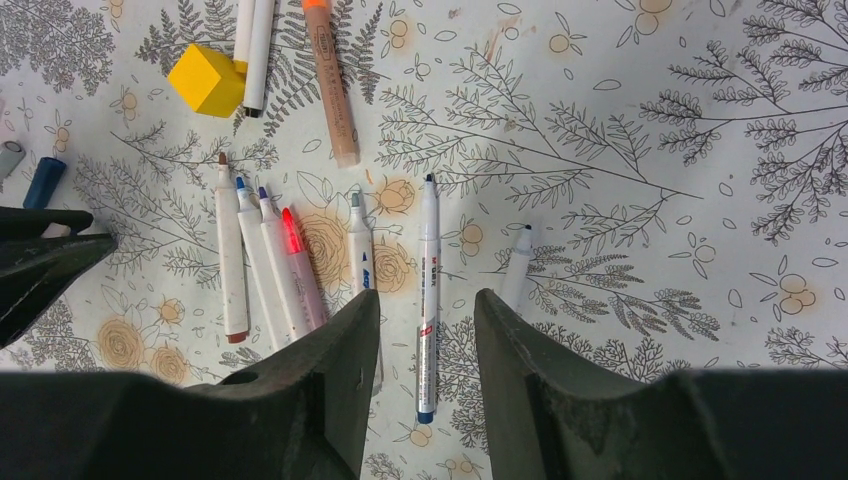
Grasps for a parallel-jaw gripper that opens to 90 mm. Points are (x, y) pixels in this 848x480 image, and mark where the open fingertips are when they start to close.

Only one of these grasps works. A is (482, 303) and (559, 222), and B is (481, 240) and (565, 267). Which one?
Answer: B

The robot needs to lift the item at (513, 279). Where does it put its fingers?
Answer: [[467, 245], [574, 284]]

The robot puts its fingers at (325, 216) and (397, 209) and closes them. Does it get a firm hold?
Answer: Yes

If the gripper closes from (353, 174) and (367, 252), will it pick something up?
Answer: No

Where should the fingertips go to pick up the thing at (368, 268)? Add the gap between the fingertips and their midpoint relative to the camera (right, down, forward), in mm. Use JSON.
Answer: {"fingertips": [[337, 238], [391, 237]], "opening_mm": 32, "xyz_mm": [-35, -4, 234]}

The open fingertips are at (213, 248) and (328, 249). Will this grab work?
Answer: Yes

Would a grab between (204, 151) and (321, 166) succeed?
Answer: No

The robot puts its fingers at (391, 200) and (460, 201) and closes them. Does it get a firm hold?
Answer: No

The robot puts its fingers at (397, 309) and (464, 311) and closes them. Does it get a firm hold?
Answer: Yes

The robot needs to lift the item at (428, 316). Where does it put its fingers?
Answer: [[402, 299], [459, 303]]

